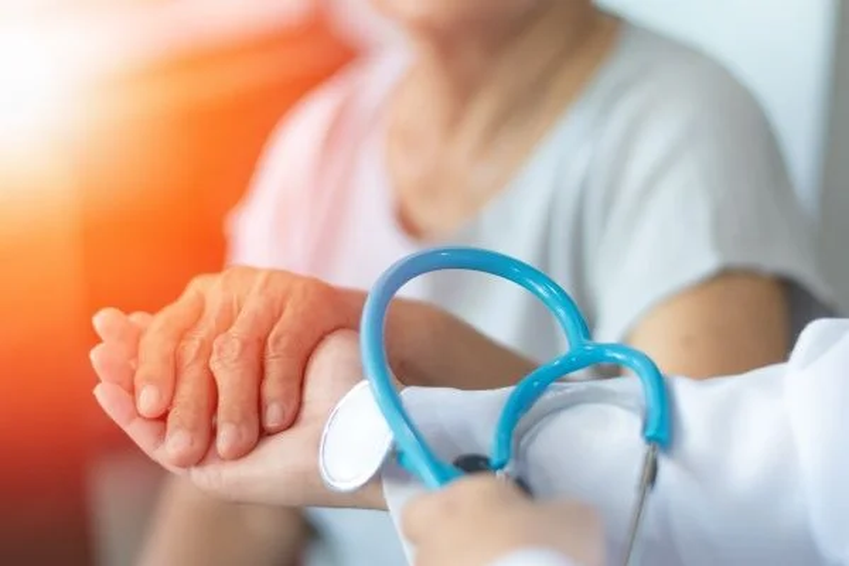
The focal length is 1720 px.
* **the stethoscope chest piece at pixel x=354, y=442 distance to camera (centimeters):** 75
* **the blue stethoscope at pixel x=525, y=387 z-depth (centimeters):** 74
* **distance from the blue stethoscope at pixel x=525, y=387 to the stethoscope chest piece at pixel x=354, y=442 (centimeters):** 8
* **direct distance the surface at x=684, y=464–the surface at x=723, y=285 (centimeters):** 31
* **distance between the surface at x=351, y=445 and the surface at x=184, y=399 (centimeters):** 10
